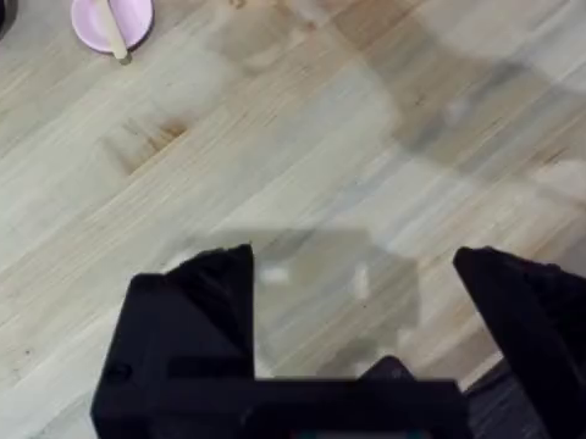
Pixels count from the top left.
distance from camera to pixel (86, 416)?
Around 397 millimetres
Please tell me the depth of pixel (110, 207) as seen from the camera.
Around 416 millimetres
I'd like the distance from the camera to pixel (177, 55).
Around 435 millimetres
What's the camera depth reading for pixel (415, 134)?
Around 449 millimetres
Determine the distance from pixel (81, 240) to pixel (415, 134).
Around 341 millimetres
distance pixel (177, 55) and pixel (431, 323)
Around 359 millimetres
